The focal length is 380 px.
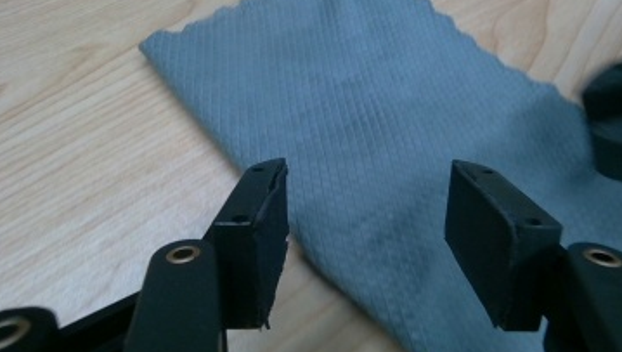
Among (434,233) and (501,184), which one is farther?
(434,233)

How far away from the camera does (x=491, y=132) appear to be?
0.128 metres

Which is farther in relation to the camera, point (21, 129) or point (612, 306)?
point (21, 129)

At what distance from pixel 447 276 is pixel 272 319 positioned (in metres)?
0.051

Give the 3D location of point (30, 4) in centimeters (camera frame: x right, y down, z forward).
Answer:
(-12.3, -7.6, 16.9)

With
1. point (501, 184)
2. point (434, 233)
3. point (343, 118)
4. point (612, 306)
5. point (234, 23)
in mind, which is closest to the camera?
point (612, 306)

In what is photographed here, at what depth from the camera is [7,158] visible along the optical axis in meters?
0.133

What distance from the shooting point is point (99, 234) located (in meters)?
0.121

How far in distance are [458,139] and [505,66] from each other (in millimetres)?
54

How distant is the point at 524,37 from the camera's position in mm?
167

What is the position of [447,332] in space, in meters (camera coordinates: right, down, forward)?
(0.033, 0.038, 0.090)

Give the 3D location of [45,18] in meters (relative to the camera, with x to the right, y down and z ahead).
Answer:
(-0.114, -0.068, 0.165)

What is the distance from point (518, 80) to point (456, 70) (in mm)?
25

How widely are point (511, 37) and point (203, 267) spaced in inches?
6.71

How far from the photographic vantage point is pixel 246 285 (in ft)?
0.233

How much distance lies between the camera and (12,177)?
0.426 ft

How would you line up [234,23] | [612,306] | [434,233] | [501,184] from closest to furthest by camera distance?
1. [612,306]
2. [501,184]
3. [434,233]
4. [234,23]

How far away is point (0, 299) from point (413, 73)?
0.154 meters

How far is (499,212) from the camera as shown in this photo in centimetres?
7.0

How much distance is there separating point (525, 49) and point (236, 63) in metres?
0.128

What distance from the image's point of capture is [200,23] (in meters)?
0.161

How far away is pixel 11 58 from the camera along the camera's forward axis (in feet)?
0.506
